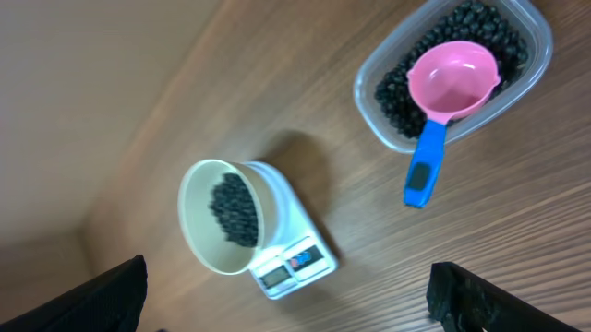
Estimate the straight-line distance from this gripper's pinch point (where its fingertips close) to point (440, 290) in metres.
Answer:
0.046

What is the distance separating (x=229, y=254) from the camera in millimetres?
469

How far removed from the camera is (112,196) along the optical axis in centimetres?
81.4

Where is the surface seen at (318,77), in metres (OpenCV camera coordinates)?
(0.037, -0.127, 0.429)

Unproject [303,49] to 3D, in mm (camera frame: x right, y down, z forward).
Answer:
(16, -170, 437)

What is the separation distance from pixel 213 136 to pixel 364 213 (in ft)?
1.025

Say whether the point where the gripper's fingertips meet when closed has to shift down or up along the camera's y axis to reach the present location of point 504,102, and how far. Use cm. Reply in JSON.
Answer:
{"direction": "up", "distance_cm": 8.9}

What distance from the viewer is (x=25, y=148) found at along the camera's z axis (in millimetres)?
568

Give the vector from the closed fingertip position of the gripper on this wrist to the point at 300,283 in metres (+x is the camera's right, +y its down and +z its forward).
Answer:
(0.013, 0.150, 0.372)

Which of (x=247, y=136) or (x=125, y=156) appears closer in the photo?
(x=247, y=136)

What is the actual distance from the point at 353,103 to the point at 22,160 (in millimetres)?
651

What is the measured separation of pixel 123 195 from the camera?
0.778m

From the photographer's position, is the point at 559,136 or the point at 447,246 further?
the point at 447,246

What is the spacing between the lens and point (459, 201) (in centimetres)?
34.6

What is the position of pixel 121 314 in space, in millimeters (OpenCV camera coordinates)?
(-47, 41, 82)

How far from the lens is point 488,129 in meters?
0.322

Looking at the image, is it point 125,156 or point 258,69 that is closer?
point 258,69

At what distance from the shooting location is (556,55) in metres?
0.285

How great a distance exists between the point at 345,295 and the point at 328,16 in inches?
15.82

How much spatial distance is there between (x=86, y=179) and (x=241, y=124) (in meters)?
0.515

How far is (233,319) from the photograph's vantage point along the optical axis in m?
0.590

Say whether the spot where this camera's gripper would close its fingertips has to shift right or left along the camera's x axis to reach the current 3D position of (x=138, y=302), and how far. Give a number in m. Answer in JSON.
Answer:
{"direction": "left", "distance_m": 0.047}

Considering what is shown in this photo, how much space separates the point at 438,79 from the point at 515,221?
174 mm

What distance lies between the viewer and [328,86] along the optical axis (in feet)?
1.382

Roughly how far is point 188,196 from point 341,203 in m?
0.239

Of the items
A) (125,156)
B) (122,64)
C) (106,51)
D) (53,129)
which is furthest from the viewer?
(125,156)

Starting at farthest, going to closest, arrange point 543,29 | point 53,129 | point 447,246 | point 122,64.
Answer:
point 53,129 > point 122,64 > point 447,246 > point 543,29
